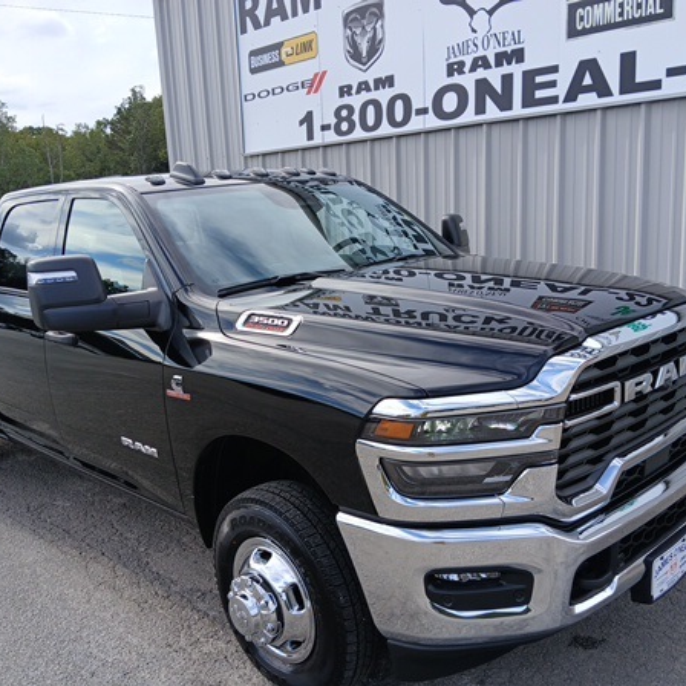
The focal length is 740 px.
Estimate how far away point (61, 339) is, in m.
3.57
